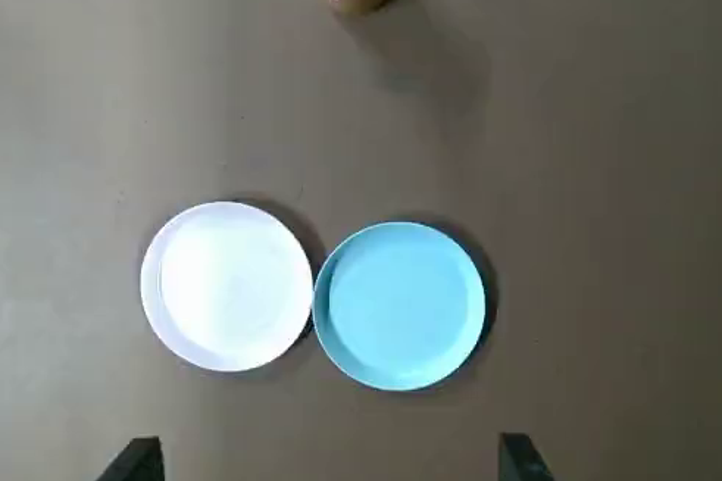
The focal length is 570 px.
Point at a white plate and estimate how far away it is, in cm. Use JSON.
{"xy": [225, 283], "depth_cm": 61.7}
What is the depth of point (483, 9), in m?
0.58
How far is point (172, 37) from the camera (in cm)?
58.8
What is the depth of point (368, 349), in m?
0.63
